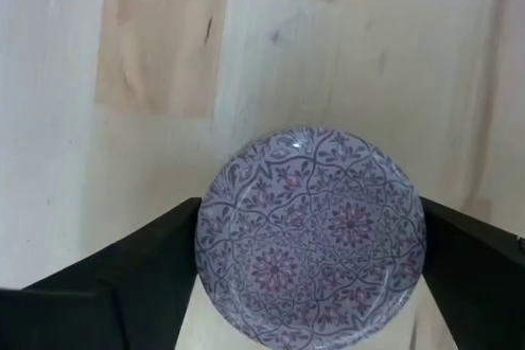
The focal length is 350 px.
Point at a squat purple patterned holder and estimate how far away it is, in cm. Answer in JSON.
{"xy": [312, 232], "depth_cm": 9.0}
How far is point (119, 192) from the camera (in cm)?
12.7
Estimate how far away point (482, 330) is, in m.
0.075
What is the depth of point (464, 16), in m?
0.125
